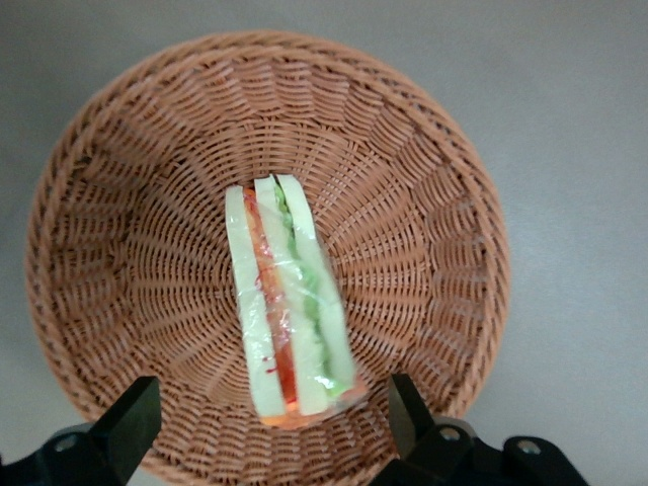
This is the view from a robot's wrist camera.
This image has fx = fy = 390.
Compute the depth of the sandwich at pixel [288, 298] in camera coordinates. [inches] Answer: The camera is 7.4 inches from the sandwich at pixel [288, 298].
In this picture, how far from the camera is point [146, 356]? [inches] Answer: Close to 11.3 inches.
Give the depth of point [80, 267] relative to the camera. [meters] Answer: I'd say 0.253 meters.
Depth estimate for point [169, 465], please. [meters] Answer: It's 0.255 meters away.
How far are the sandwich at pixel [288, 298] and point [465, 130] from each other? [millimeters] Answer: My estimate is 172 millimeters.
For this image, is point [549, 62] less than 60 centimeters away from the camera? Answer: Yes.
